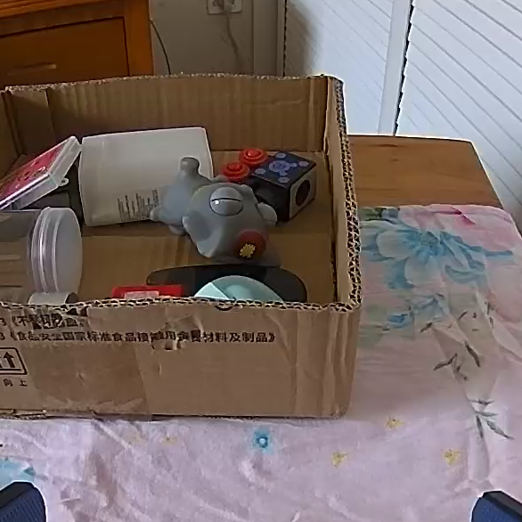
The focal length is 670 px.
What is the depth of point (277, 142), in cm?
47.9
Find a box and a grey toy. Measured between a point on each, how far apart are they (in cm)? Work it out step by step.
Box: at (102, 357), depth ≈ 29.3 cm
Grey toy: at (226, 220), depth ≈ 34.0 cm
Gap across the image ≈ 8.7 cm
Depth gap = 34.0 − 29.3 = 4.7 cm
Total distance = √(gap across the image² + depth gap²) = √(8.7² + 4.7²) = 9.9 cm
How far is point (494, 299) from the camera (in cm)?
38.3
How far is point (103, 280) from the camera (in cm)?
37.3
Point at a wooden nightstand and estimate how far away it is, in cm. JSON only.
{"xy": [38, 28], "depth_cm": 104.4}
